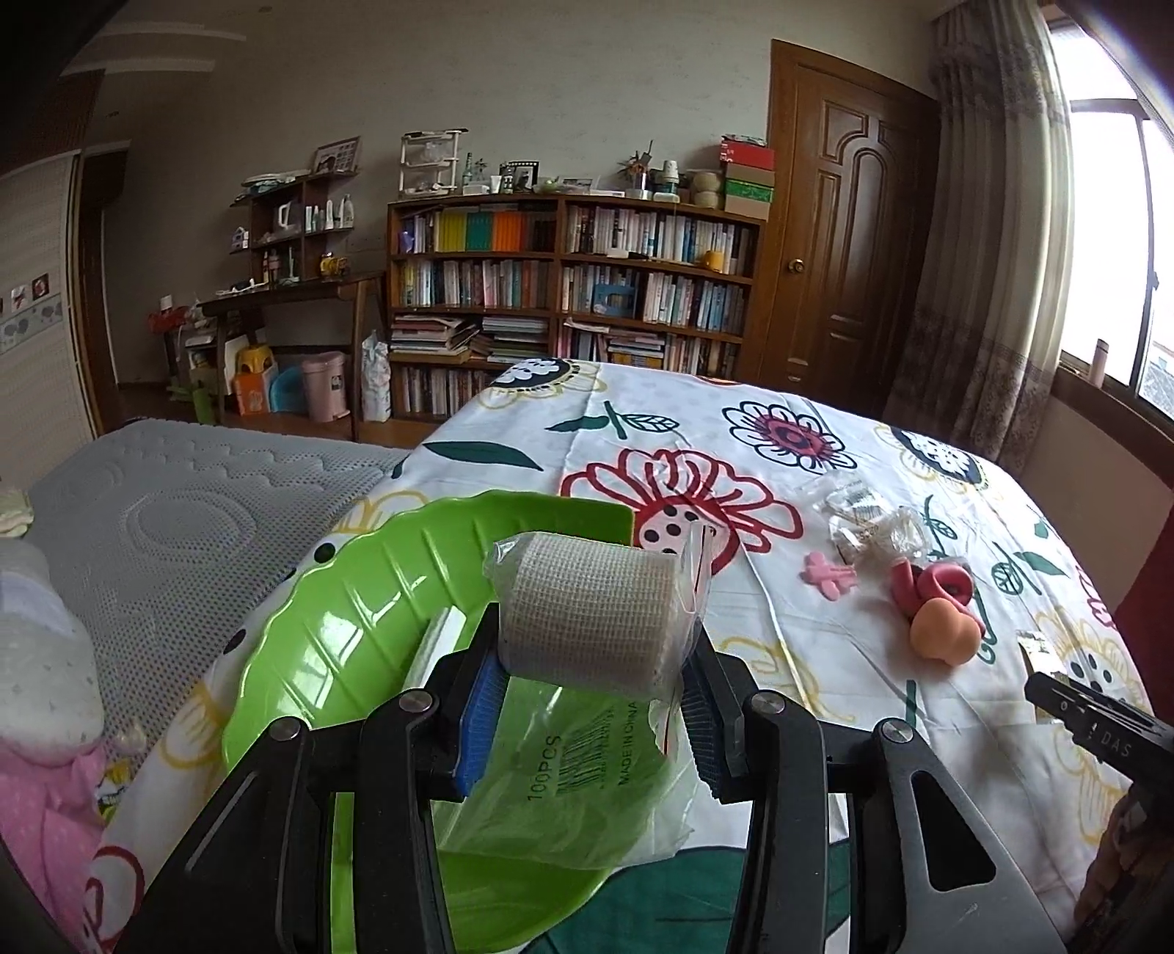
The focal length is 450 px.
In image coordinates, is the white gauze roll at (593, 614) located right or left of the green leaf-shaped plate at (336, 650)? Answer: Right
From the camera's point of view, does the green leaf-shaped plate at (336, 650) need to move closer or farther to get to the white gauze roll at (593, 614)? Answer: Closer
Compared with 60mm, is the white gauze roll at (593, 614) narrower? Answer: Yes
